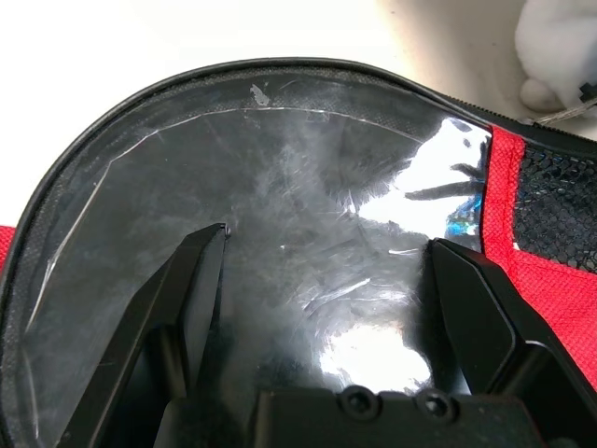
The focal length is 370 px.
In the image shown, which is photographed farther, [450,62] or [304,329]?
[450,62]

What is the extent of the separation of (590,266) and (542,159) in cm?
4.4

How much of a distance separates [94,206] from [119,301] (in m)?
0.04

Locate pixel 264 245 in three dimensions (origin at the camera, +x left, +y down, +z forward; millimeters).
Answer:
(12, 7, 128)

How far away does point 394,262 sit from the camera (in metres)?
0.13

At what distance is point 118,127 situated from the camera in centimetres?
13.5

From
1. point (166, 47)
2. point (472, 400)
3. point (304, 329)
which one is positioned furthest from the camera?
point (166, 47)

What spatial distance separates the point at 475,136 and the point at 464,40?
58 mm

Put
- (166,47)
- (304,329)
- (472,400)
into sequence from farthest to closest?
(166,47) → (304,329) → (472,400)

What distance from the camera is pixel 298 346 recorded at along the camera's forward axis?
119 mm

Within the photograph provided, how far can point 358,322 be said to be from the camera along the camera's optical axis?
12.2 centimetres

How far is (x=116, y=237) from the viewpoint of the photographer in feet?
0.41

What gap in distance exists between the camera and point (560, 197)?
0.14 m

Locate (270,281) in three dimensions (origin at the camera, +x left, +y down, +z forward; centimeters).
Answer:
(1.0, 1.9, 12.4)

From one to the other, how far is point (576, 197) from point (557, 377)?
0.322 ft

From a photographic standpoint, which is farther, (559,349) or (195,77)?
(195,77)

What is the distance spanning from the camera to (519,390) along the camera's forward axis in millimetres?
82

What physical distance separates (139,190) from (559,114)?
0.18 m

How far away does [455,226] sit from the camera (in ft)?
0.43

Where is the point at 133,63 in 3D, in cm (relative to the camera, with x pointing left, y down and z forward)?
(7.4, -7.3, 16.4)

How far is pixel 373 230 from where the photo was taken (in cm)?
13.0

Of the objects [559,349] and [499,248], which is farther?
[499,248]

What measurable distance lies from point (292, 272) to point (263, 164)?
41mm
